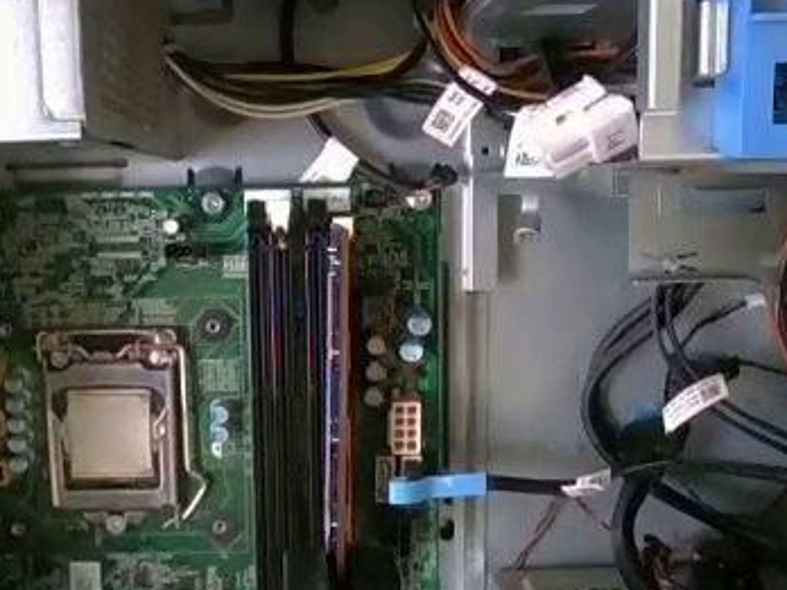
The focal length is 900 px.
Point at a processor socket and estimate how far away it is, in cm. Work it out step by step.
Pixel: (118, 453)
Opposite edges: (111, 330), (116, 510)
Apparent size = √((116 − 111)² + (510 − 330)²) = 180 px
Real size ≈ 6.6 cm
Distance from the camera = focal length × real size / apparent size = 900 × 6.6 / 180 = 33.0 cm
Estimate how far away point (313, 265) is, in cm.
31.0
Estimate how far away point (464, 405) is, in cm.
33.6
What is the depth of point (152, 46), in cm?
26.7
